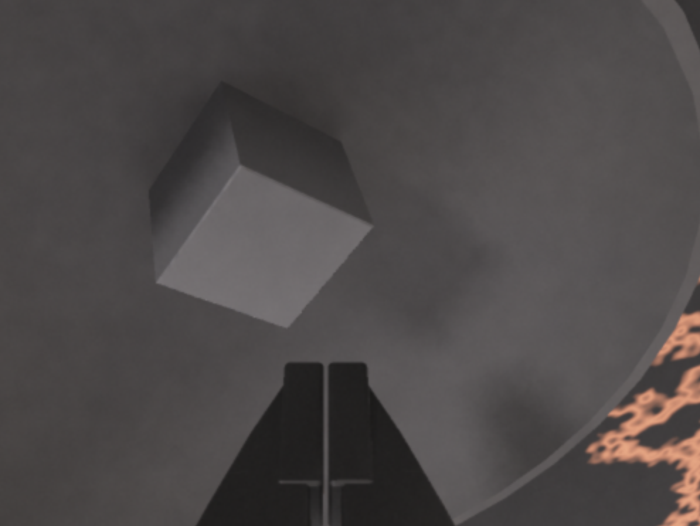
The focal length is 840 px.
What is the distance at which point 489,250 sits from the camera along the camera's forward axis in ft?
0.559

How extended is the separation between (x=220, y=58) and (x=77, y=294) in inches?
2.26

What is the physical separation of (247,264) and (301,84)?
3.4cm

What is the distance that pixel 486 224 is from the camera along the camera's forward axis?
0.168m

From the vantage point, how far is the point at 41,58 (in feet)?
0.429

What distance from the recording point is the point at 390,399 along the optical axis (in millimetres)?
187

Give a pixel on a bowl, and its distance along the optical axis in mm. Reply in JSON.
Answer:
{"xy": [454, 132], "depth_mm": 156}

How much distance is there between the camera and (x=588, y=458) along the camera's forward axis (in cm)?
25.7

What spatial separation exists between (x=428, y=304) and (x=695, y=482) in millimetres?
156

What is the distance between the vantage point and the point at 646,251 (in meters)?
0.149

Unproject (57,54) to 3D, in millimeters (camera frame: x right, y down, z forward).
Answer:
(-46, -33, 131)

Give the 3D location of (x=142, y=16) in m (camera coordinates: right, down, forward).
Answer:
(-0.032, -0.039, 0.130)

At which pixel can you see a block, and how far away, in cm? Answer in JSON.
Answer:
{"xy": [254, 209], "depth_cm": 12.8}

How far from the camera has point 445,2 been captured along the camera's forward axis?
131 millimetres

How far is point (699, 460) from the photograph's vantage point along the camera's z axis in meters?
0.273
